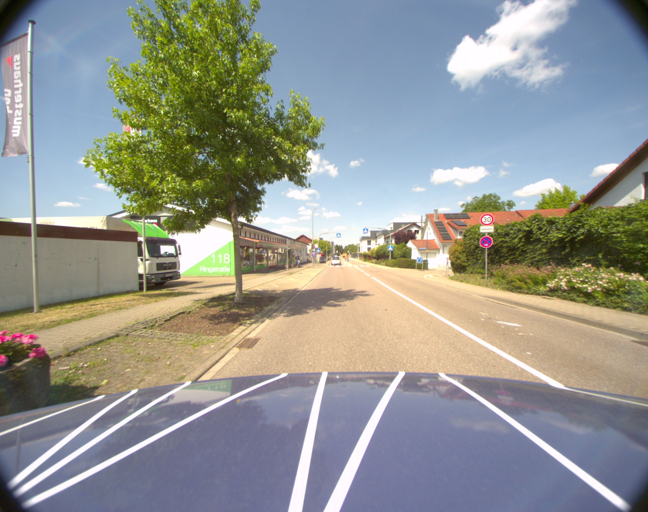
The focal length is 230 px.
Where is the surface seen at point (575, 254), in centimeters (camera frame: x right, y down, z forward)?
(929, -16, 846)

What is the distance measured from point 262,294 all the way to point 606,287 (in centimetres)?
1112

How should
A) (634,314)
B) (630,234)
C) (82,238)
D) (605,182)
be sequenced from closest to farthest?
(634,314) < (630,234) < (82,238) < (605,182)

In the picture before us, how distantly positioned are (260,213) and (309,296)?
4028 mm

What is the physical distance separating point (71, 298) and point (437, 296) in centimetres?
1292

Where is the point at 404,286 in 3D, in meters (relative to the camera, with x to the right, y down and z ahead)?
(4.34, 1.54, 12.45)

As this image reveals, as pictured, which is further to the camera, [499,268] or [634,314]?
[499,268]

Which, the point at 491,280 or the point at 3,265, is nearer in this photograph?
the point at 3,265

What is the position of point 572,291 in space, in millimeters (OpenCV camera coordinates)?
(7914, 1057, 7286)

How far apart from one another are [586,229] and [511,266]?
163 inches

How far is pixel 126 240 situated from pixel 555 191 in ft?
229

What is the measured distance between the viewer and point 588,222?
7825 millimetres

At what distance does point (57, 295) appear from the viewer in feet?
22.1

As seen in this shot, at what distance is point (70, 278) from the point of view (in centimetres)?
712

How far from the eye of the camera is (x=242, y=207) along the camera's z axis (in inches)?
264

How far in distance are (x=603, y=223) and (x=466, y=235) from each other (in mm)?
7706

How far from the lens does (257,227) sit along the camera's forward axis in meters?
21.4

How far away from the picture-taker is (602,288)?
6373 mm

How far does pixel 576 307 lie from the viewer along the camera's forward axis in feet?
22.7

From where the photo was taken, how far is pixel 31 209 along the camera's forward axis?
5.45 metres

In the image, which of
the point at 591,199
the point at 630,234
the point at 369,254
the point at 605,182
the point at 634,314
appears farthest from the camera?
the point at 369,254

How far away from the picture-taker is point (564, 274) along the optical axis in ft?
26.0
